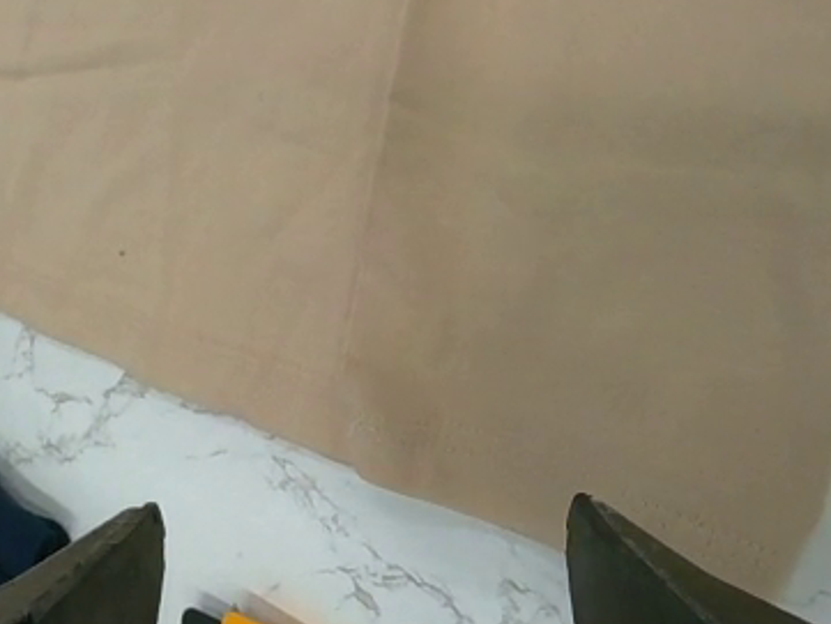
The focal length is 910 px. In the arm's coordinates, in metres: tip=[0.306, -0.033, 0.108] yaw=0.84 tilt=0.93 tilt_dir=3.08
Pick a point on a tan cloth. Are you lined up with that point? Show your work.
Tan cloth: at (479, 173)
Spot straight below the gripper: (612, 429)
Error right in the picture ≈ -0.040 m
Error up in the picture ≈ 0.062 m
Picture right, in the arm's axes = (cos(yaw), sin(yaw)) = (cos(0.84), sin(0.84)) = (0.667, 0.745)
Picture up, in the arm's axes = (-sin(yaw), cos(yaw)) = (-0.745, 0.667)
Move = error right * picture right + error up * picture up = -0.040 * (0.667, 0.745) + 0.062 * (-0.745, 0.667) = (-0.073, 0.012) m
Goal = tip + move = (0.306, -0.033) + (-0.073, 0.012) = (0.233, -0.021) m
Distance to move = sqrt((-0.073)^2 + 0.012^2) = 0.074 m
Lined up (within 0.02 m)? 0.074 >= 0.02, so no
